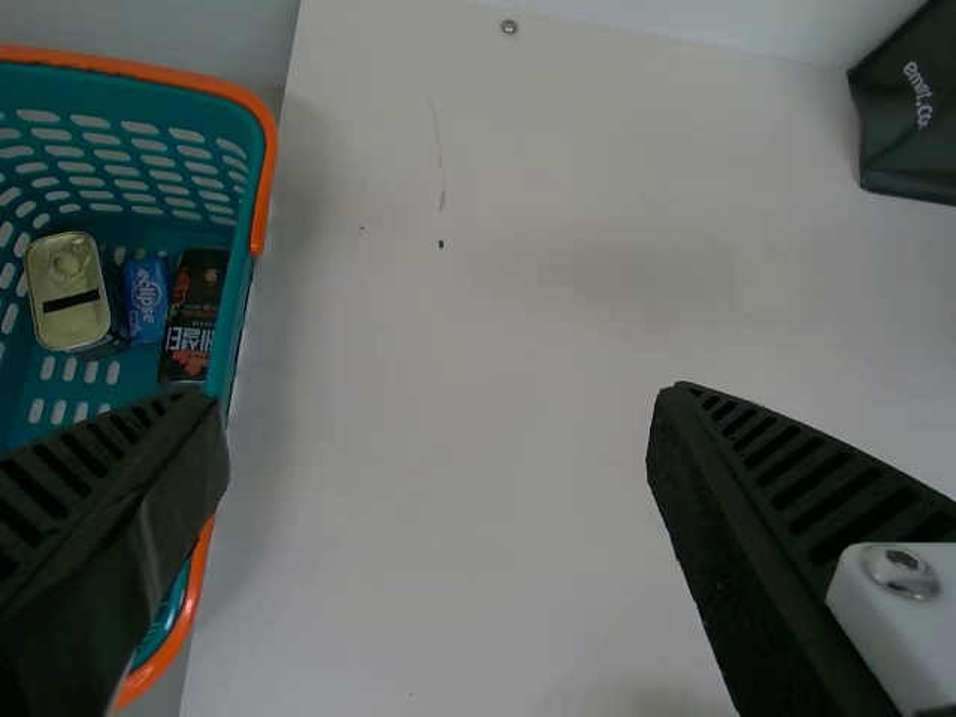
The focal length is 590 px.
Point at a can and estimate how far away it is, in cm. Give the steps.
Pixel: (75, 299)
Edge pixels: (64, 234), (85, 359)
Span in the image = sqrt((85 - 64)^2 + (359 - 234)^2) = 127 px
Real span ≈ 10.7 cm
Depth = focal length * real span / span in the image = 590 * 10.7 / 127 = 49.7 cm
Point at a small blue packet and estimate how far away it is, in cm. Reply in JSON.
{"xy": [144, 275], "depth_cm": 50.8}
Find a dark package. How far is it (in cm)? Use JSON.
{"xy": [904, 85], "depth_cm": 48.1}
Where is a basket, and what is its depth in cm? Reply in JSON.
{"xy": [138, 156], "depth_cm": 44.8}
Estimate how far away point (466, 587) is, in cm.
37.2
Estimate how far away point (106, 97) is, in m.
0.395
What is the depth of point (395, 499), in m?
0.379
